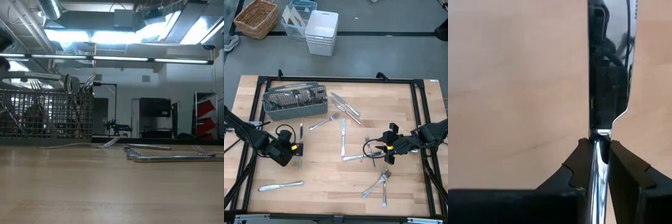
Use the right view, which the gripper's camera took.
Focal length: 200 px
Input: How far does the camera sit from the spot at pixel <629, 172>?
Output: Approx. 66 mm
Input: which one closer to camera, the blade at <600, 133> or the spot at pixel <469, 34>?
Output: The blade at <600, 133>
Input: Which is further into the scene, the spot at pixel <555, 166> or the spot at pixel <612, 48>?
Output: The spot at pixel <555, 166>
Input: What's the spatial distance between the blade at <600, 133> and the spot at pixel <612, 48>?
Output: Approx. 39 mm
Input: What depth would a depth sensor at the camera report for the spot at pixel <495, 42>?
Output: Approx. 134 mm
